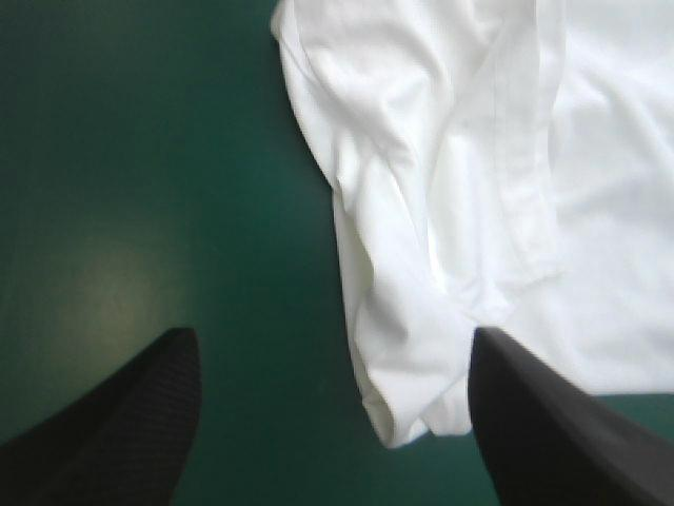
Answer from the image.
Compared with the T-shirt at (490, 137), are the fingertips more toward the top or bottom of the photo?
The fingertips are closer to the bottom edge than the T-shirt at (490, 137).
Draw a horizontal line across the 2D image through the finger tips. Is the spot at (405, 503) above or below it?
In the 2D image, the spot at (405, 503) is below the finger tips.
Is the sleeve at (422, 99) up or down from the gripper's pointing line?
The gripper should go up.
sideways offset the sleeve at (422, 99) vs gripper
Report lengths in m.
It comes to 0.051m right.
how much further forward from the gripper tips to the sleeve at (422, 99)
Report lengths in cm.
Roughly 19.9cm.
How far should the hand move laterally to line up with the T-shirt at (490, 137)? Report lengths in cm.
Just about 8.5cm right.
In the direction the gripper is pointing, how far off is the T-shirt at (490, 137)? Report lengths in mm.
It's 180mm.
